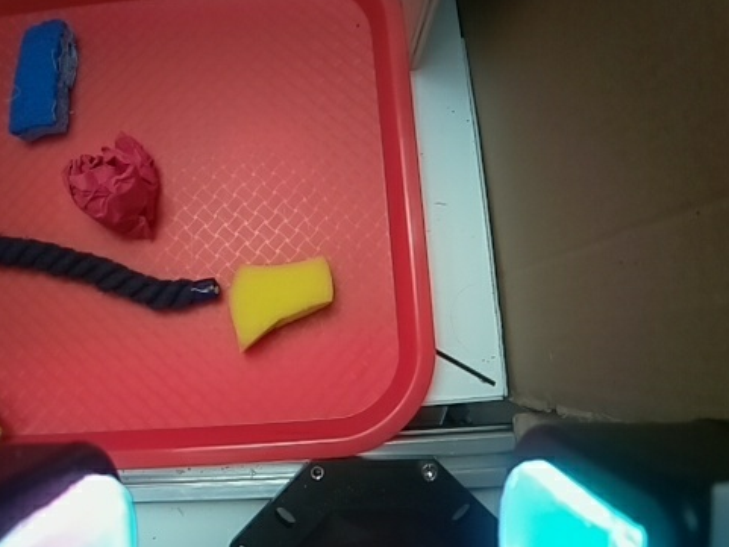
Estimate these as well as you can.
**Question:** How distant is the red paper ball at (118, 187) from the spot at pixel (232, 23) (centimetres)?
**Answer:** My estimate is 13.5 cm.

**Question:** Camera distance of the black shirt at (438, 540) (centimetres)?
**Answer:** I can't find the black shirt in this picture.

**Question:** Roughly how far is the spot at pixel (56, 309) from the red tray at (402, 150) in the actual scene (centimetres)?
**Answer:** roughly 22.4 cm

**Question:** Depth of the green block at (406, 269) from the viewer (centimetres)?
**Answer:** The camera can't see the green block from here.

